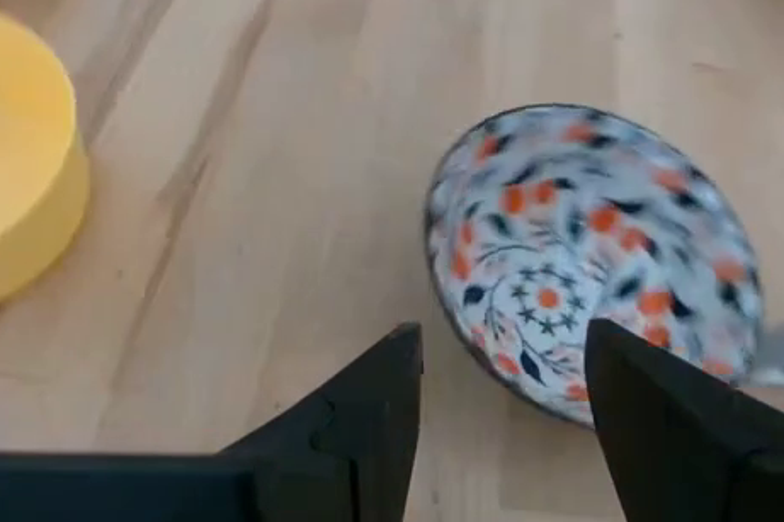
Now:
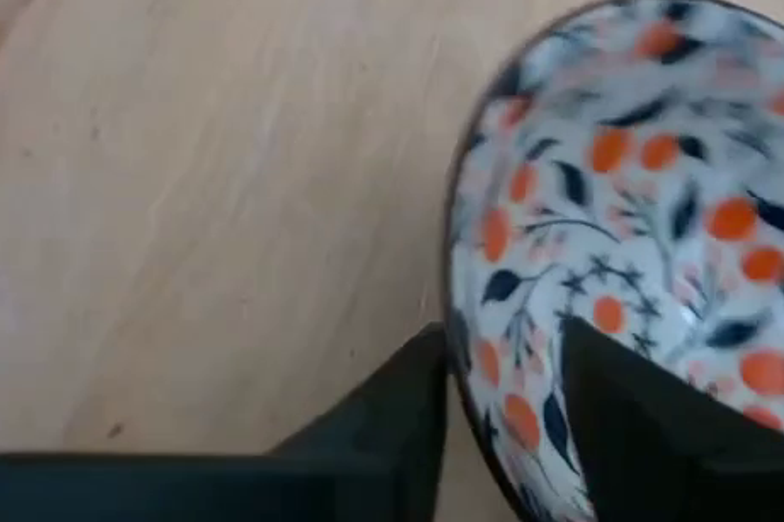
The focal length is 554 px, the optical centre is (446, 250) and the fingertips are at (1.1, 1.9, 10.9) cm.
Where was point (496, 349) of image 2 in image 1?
[481, 331]
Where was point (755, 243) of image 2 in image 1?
[622, 228]
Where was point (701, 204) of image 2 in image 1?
[582, 215]
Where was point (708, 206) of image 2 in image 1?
[587, 215]
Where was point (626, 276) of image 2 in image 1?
[552, 272]
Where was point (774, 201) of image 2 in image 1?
[621, 200]
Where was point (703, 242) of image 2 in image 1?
[592, 237]
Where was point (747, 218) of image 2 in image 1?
[612, 215]
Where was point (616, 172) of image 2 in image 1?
[523, 211]
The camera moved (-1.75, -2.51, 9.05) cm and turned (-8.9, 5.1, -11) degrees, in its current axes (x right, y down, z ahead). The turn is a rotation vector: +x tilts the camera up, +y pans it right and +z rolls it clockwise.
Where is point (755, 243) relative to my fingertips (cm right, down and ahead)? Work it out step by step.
In image 1: (622, 228)
Lens distortion: small
Without the rotation = (622, 228) rotated by (8.9, -5.1, 11) degrees = (580, 172)
Disparity in x = 580 - 755 = -175 px
Pixels from centre = 580 - 446 = 134 px
Depth = (focal length × move right - pixels from centre × move ahead) / disparity = (554 × (-1.75) - 134 × 9.05) / (-175) = (-969.5 - 1212.7) / (-175) = -2182.2 / (-175) = 12.5 cm
Right of the camera = (x - centre x) × depth / focal length = (755 - 446) × 12.5 / 554 = 7.0 cm
Down from the camera = (y - centre y) × depth / focal length = (243 - 250) × 12.5 / 554 = -0.2 cm
From the fingertips = (right, down, depth) - fingertips = (7.0, -0.2, 12.5) - (1.1, 1.9, 10.9) = (5.9, -2.1, 1.6) cm
If I closed now, would that point be between the fingertips? no
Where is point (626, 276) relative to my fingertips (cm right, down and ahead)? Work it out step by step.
In image 1: (552, 272)
Lens distortion: small
Without the rotation = (552, 272) rotated by (8.9, -5.1, 11) degrees = (504, 201)
Disparity in x = 504 - 626 = -122 px
Pixels from centre = 504 - 446 = 58 px
Depth = (focal length × move right - pixels from centre × move ahead) / disparity = (554 × (-1.75) - 58 × 9.05) / (-122) = (-969.5 - 524.9) / (-122) = -1494.4 / (-122) = 12.2 cm
Right of the camera = (x - centre x) × depth / focal length = (626 - 446) × 12.2 / 554 = 4.0 cm
Down from the camera = (y - centre y) × depth / focal length = (276 - 250) × 12.2 / 554 = 0.6 cm
From the fingertips = (right, down, depth) - fingertips = (4.0, 0.6, 12.2) - (1.1, 1.9, 10.9) = (2.9, -1.3, 1.3) cm
If I closed now, would that point be between the fingertips? no
